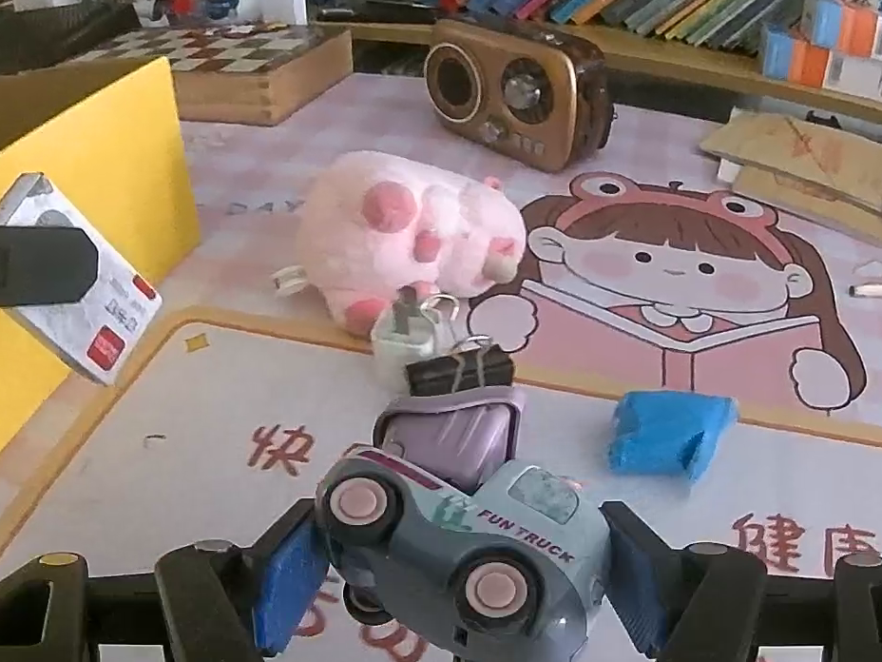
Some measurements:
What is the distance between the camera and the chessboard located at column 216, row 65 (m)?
Approx. 0.542 metres.
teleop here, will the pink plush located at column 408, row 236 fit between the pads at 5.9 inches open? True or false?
True.
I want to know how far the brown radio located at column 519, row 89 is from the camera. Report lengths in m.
Approx. 0.445 metres.
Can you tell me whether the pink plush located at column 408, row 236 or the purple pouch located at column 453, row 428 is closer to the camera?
The purple pouch.
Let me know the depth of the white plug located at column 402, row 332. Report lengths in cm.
Approx. 29.9 centimetres.
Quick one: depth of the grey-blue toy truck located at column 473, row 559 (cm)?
Approx. 10.7 centimetres.
